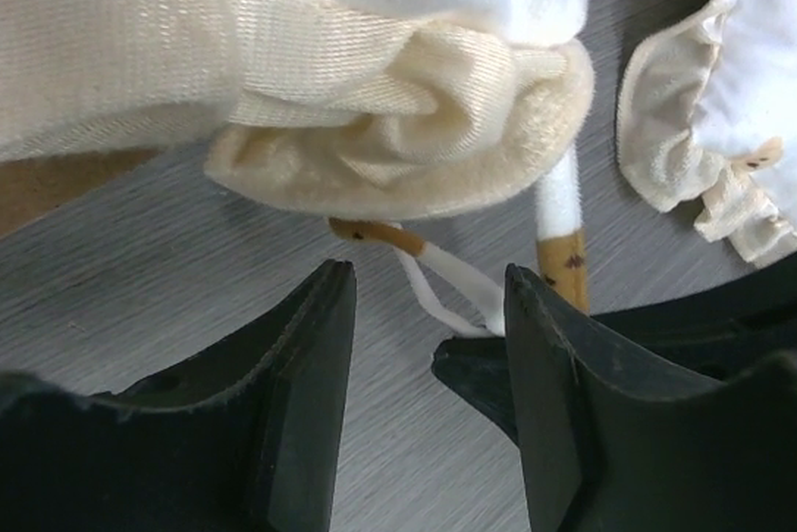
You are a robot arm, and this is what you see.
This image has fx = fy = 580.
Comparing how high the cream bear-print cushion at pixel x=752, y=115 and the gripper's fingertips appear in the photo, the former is higher.
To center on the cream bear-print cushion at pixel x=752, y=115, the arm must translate right.
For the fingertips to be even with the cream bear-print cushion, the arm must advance 0.129 meters.
